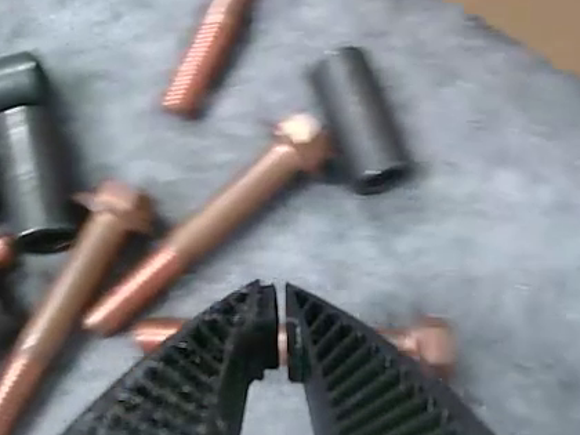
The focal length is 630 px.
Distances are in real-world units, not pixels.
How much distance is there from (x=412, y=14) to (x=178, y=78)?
69 mm

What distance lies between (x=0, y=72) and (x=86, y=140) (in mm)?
28

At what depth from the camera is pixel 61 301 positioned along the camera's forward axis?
0.536 ft

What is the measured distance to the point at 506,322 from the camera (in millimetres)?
153

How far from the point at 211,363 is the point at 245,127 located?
3.36 inches

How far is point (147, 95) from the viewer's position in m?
0.184

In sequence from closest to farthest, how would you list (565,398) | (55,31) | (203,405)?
1. (203,405)
2. (565,398)
3. (55,31)

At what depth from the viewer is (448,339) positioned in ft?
0.489

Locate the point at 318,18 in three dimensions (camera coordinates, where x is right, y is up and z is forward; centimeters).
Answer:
(0.8, 5.8, 18.1)

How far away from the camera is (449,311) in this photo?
15.5cm

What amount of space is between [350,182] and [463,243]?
34mm

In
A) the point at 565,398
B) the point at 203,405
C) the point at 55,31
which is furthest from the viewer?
the point at 55,31

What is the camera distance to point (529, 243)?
15.7cm

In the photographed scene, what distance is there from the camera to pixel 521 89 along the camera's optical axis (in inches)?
6.57

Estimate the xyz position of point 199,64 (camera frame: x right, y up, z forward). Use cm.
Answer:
(-2.6, 4.4, 18.0)

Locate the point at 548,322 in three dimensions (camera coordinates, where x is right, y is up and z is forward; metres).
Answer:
(0.064, -0.026, 0.152)

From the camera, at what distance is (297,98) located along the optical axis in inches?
6.93

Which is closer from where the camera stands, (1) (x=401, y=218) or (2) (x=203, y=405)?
(2) (x=203, y=405)

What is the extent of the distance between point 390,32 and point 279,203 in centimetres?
5.8

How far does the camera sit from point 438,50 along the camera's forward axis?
0.566 feet

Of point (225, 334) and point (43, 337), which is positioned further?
point (43, 337)

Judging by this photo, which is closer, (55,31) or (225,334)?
(225,334)
